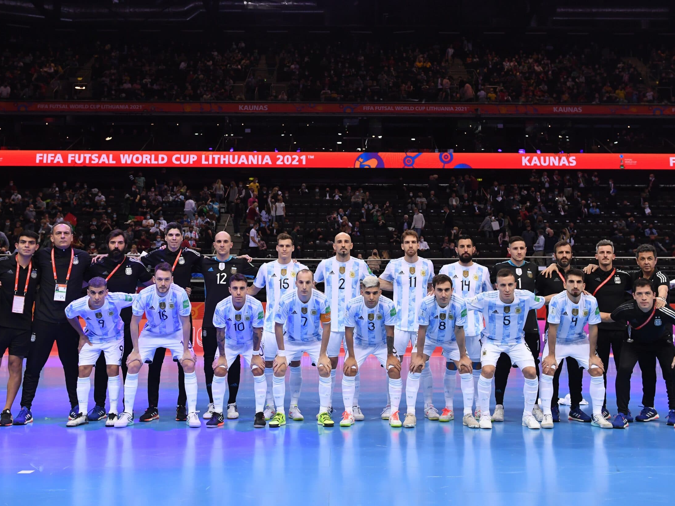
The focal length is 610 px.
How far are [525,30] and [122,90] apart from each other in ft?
84.0

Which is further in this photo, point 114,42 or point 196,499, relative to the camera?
point 114,42

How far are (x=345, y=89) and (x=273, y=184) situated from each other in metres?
6.64

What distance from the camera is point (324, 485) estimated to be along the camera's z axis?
5.78 metres

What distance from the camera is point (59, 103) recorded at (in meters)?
32.0

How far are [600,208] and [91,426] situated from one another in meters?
26.7

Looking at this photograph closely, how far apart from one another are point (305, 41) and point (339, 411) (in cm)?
3356

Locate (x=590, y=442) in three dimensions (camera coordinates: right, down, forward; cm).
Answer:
(312, 233, 750)

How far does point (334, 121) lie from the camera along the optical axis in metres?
34.9

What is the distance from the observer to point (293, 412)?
8895mm

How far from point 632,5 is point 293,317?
40.6 metres

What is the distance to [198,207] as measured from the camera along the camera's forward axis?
27.5 meters

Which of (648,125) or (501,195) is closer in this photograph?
(501,195)

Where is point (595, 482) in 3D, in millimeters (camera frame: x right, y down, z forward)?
(2508, 2236, 5919)

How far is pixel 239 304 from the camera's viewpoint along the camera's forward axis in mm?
8423

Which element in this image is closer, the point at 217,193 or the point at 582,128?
the point at 217,193

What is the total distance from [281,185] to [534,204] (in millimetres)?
13626

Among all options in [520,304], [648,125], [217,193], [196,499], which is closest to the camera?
[196,499]

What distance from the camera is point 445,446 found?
723 centimetres

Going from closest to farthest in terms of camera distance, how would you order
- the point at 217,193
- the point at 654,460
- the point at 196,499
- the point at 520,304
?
the point at 196,499 → the point at 654,460 → the point at 520,304 → the point at 217,193

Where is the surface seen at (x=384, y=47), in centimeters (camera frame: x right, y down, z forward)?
(296, -1307, 3867)

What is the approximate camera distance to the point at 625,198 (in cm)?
3001

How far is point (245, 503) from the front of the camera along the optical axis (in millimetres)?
5285
